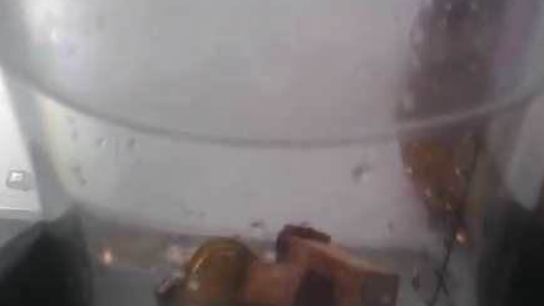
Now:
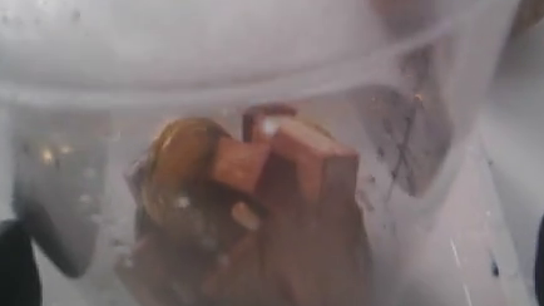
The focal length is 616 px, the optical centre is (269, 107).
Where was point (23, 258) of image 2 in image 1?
on the gripper
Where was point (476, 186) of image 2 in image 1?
out of view
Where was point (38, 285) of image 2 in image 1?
on the gripper
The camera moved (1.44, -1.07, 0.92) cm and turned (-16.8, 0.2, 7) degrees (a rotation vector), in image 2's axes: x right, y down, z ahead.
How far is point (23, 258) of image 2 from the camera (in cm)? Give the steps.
In image 1: it moves with the camera, so can't triangulate
Depth ≈ 11.6 cm
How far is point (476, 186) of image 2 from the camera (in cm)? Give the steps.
In image 1: out of view, so can't triangulate
Depth ≈ 19.7 cm
